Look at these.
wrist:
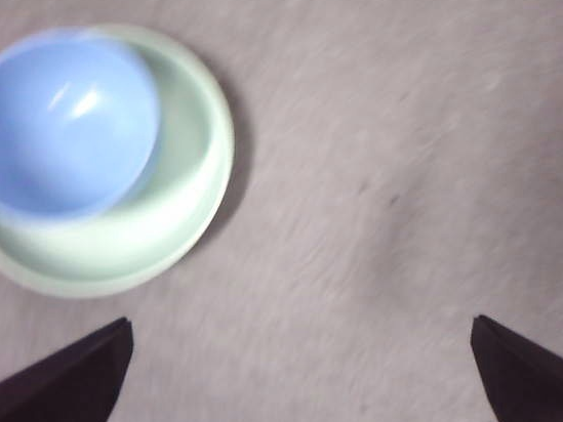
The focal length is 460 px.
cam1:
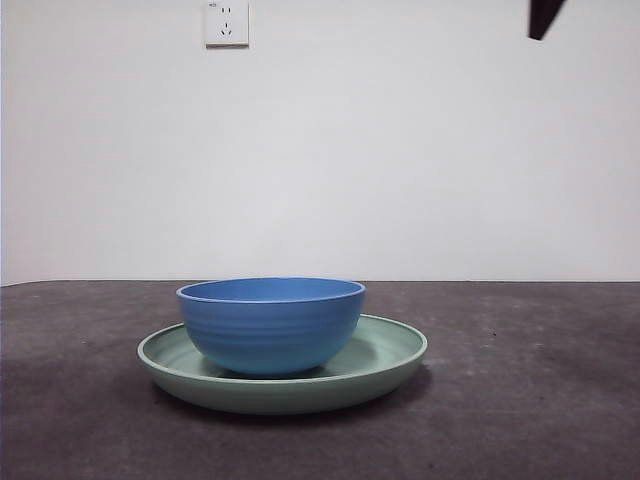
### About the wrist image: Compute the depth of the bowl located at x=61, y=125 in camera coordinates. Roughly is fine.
About 37 cm.

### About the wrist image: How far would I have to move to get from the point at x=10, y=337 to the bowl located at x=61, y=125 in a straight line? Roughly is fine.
roughly 16 cm

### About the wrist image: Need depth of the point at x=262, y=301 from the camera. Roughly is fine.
The camera is 33 cm from the point at x=262, y=301.

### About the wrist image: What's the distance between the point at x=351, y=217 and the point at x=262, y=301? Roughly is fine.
My estimate is 9 cm.

